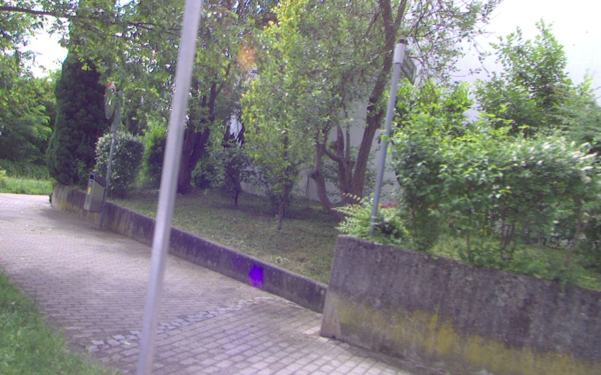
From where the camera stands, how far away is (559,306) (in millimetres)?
4603

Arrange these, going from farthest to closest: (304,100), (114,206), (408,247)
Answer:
(114,206) > (304,100) > (408,247)

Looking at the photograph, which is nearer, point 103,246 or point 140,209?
point 103,246

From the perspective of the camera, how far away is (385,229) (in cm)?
545

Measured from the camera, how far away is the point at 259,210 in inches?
479

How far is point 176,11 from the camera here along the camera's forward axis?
62.9 inches

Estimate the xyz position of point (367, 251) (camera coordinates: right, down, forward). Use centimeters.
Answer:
(63, 60, 521)

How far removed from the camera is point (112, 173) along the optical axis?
41.3ft

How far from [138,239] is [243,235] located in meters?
2.49

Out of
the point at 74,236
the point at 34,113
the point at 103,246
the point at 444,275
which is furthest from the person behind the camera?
the point at 34,113

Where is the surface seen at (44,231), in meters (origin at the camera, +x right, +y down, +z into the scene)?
(-5.05, 0.85, 9.68)

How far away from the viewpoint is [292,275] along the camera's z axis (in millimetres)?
6822

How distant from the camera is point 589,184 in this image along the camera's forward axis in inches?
184

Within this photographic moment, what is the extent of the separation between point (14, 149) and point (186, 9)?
3229 centimetres

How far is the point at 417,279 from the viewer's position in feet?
16.5

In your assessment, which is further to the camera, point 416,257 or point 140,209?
point 140,209

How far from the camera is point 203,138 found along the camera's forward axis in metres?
14.7

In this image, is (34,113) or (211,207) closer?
(211,207)

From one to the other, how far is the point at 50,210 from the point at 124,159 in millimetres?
3308

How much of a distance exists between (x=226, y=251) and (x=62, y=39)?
3712mm

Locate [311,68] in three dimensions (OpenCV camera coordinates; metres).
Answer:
(0.15, -1.84, 8.35)

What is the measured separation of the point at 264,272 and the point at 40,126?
26669 millimetres

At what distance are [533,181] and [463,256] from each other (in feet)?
5.06
